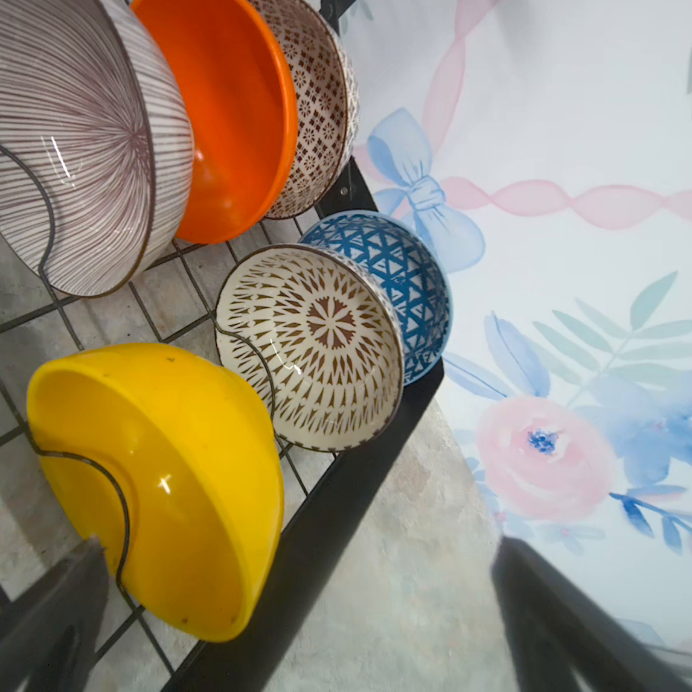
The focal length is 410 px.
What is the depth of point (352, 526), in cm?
21.0
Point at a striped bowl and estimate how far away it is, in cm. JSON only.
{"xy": [61, 84], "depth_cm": 18.0}
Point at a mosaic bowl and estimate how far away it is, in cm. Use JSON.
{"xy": [299, 301], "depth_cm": 26.0}
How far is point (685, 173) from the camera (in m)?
0.26
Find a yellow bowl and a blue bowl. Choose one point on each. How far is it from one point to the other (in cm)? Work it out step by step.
Yellow bowl: pixel (142, 409), depth ≈ 11.8 cm
Blue bowl: pixel (367, 237), depth ≈ 25.9 cm
Difference in the image plane ≈ 11.7 cm
Depth difference = 25.9 - 11.8 = 14.1 cm
Total distance = sqrt(difference in the image plane^2 + depth difference^2) = sqrt(11.7^2 + 14.1^2) = 18.3 cm
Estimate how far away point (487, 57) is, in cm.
29.5
